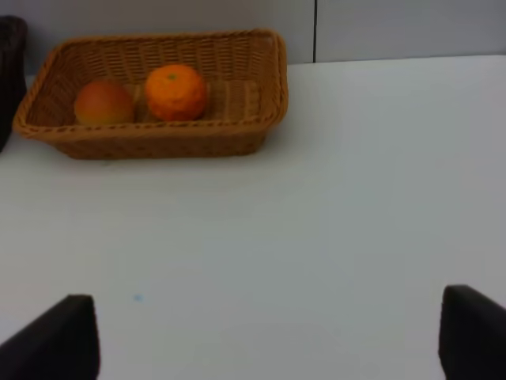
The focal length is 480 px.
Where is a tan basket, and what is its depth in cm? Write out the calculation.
Position in the image: (158, 138)
Endpoints: (22, 102), (287, 90)
Span in the image = √((287 − 22)² + (102 − 90)²) = 265 px
Actual span ≈ 30.4 cm
Depth = focal length × actual span / span in the image = 480 × 30.4 / 265 = 55.1 cm
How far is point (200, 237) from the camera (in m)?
0.482
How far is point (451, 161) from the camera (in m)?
0.536
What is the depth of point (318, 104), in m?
0.621
